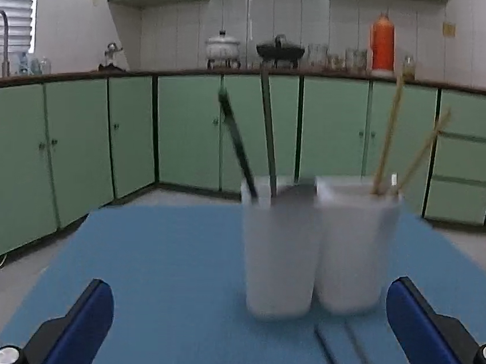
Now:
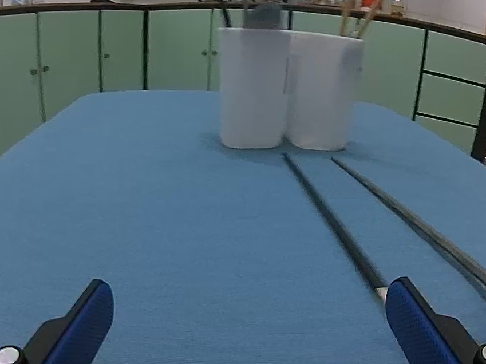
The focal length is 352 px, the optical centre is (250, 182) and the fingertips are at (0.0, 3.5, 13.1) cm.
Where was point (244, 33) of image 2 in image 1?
[272, 210]
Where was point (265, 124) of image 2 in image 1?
[296, 298]
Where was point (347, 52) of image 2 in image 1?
[383, 218]
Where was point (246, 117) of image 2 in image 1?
[274, 286]
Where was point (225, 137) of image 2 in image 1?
[252, 300]
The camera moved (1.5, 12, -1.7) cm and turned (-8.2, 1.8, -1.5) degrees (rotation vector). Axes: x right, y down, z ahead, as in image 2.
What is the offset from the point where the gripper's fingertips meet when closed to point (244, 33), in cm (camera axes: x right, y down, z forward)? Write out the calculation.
In image 1: (272, 210)
Lens distortion: too large to triangulate
Estimated depth: about 30.1 cm
Right of the camera: about -0.5 cm
Down from the camera: about -13.6 cm
Offset = (right, down, depth) - fingertips = (-0.5, -13.6, 30.1) - (0.0, 3.5, 13.1) = (-0.5, -17.1, 17.0) cm
Between the fingers? no
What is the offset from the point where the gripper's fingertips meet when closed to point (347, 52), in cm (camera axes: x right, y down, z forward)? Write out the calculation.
In image 1: (383, 218)
Lens distortion: too large to triangulate
Estimated depth: about 31.8 cm
Right of the camera: about 9.5 cm
Down from the camera: about -12.6 cm
Offset = (right, down, depth) - fingertips = (9.5, -12.6, 31.8) - (0.0, 3.5, 13.1) = (9.5, -16.1, 18.7) cm
Between the fingers? no
